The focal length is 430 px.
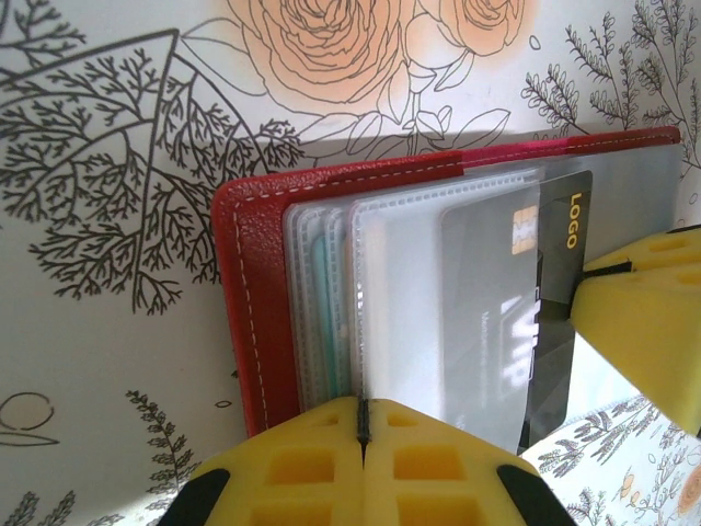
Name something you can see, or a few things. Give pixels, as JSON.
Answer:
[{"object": "clear sleeve", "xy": [405, 296]}]

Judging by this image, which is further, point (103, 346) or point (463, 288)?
point (463, 288)

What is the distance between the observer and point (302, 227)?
0.249 ft

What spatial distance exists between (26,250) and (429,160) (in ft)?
0.25

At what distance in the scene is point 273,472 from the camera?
68 mm

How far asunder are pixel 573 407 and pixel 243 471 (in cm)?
12.4

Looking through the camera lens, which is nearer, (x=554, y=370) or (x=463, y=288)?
(x=463, y=288)

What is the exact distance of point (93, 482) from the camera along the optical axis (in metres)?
0.08

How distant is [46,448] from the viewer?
7.4 centimetres

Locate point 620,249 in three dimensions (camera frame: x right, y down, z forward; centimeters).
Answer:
(8.6, -0.5, 13.7)

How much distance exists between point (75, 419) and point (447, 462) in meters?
0.07

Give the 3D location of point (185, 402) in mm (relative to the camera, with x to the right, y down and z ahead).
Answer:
(-34, 28, 85)

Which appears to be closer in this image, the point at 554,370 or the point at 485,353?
the point at 485,353

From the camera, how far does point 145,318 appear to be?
7.7 cm

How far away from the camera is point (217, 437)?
9.1 centimetres

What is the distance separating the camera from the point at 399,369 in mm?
91

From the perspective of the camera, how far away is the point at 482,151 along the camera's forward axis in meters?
0.10

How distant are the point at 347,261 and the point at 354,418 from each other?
0.096 ft
